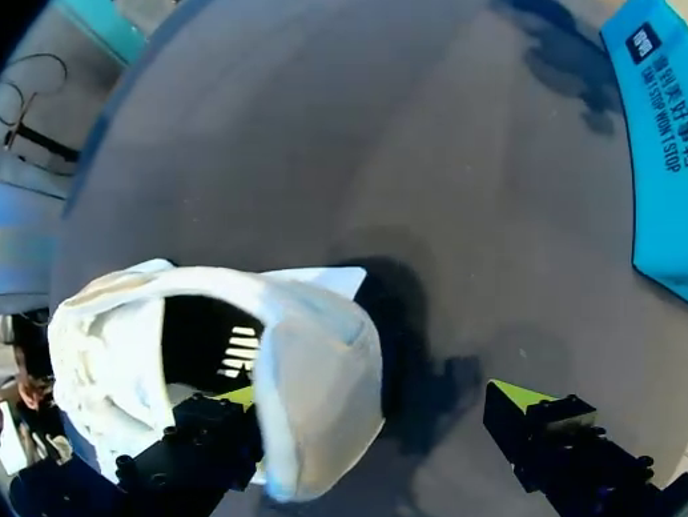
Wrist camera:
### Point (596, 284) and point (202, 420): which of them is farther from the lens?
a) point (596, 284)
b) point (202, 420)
a

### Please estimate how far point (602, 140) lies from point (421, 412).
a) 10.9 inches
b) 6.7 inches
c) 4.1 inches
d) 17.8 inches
a

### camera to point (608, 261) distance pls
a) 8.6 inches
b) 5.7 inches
b

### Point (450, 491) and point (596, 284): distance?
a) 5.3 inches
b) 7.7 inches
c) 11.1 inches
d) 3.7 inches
b

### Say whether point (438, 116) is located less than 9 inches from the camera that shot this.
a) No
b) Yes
b

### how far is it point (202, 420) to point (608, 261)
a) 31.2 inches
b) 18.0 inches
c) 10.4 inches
c

